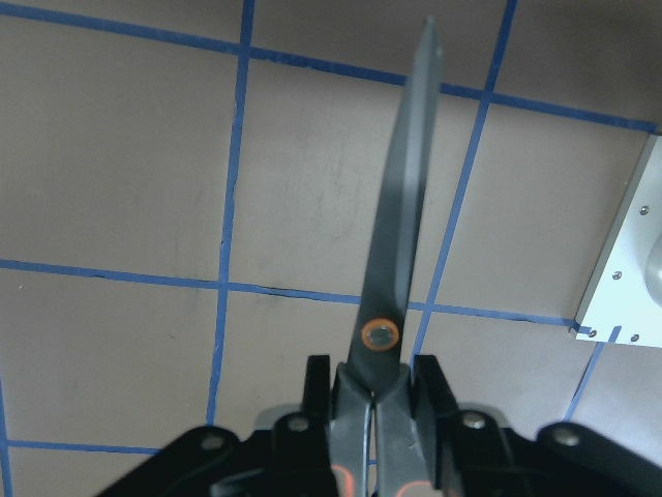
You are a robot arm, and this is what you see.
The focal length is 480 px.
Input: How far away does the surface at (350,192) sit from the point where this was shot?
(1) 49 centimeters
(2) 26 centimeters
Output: 1
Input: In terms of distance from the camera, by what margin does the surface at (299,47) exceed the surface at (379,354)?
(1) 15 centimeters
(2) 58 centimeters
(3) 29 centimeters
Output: 3
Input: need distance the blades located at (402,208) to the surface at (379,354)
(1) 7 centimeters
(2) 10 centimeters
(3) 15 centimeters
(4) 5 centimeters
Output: 4
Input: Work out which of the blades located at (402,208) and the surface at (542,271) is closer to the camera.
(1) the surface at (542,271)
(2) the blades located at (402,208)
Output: 2
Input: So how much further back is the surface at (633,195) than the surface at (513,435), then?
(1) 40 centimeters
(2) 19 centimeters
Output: 1
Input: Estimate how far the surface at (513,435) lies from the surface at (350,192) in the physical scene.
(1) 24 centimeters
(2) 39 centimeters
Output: 2
